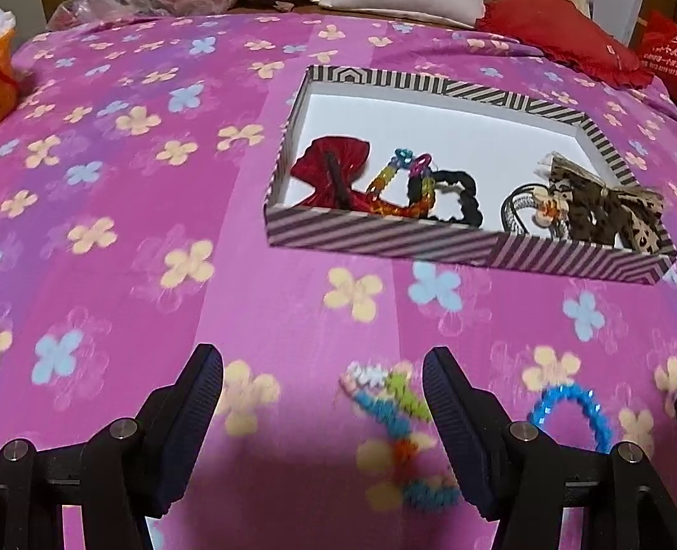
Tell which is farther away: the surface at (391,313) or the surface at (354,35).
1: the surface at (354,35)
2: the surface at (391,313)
1
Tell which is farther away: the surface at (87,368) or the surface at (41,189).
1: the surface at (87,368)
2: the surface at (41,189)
2
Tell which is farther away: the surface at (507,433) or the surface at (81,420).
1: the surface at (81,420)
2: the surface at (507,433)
1
